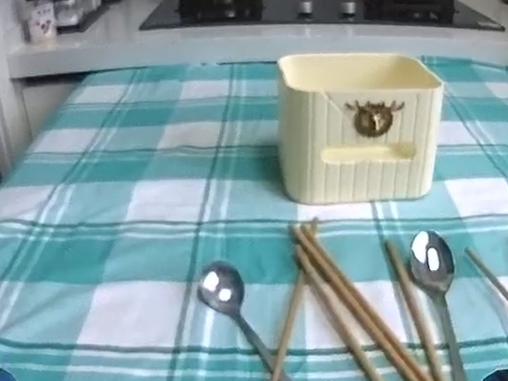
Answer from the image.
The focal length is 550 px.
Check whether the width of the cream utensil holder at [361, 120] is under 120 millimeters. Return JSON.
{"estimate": false}

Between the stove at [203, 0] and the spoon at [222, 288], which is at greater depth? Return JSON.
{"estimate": "stove"}

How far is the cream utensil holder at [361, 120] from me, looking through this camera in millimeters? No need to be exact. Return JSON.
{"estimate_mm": 520}

